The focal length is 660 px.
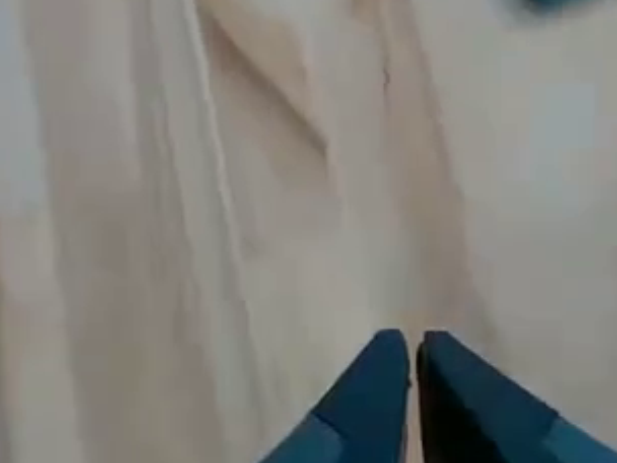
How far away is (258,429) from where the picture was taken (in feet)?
0.925

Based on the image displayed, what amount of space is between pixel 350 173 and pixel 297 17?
0.081 m

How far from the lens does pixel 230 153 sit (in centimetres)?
31.1

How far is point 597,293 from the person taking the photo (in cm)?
25.1

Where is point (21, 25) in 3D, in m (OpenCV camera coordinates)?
(-0.149, -0.107, 0.361)

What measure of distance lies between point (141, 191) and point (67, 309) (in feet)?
0.214

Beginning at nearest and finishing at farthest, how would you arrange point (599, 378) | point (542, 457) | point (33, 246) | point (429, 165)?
point (542, 457) → point (599, 378) → point (429, 165) → point (33, 246)

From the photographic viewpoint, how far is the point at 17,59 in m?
0.357

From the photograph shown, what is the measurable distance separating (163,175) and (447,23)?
0.148 metres

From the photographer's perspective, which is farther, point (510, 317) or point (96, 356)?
point (96, 356)

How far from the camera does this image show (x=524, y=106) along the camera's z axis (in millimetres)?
274

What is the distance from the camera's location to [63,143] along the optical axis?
33.9 cm

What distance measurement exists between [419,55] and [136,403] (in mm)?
200

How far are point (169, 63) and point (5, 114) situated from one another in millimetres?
93

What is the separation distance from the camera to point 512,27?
0.282m

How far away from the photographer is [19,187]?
0.341m

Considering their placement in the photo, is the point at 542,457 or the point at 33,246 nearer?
the point at 542,457

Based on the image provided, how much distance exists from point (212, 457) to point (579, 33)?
0.239 m

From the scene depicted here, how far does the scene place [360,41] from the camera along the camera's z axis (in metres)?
0.302

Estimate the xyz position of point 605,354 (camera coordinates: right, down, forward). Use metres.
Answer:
(0.115, 0.048, 0.246)

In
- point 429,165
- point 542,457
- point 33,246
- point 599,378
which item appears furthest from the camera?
point 33,246

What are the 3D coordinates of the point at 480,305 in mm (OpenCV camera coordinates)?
(70, 30, 264)

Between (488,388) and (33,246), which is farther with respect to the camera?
(33,246)
